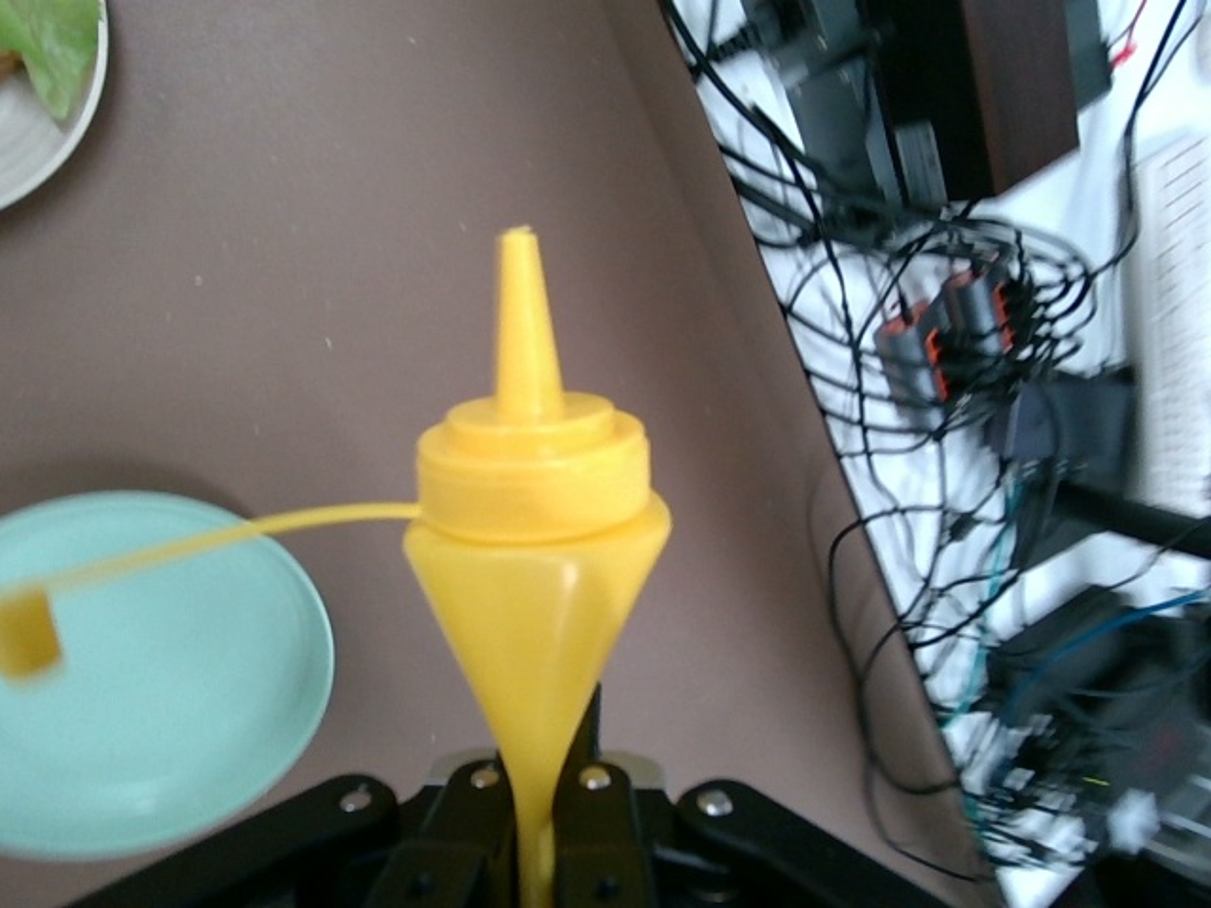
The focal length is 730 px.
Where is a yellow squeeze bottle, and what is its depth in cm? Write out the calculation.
Position in the image: (536, 538)
Edges: (406, 530), (632, 602)
Size in pixels = √((632 − 406)² + (602 − 530)²) = 237 px
True size ≈ 3.9 cm
Depth = focal length × true size ÷ size in pixels = 730 × 3.9 ÷ 237 = 12.0 cm
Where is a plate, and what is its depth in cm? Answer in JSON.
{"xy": [182, 700], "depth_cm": 40.9}
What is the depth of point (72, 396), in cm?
36.1
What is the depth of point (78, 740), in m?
0.391
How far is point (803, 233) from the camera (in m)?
0.528
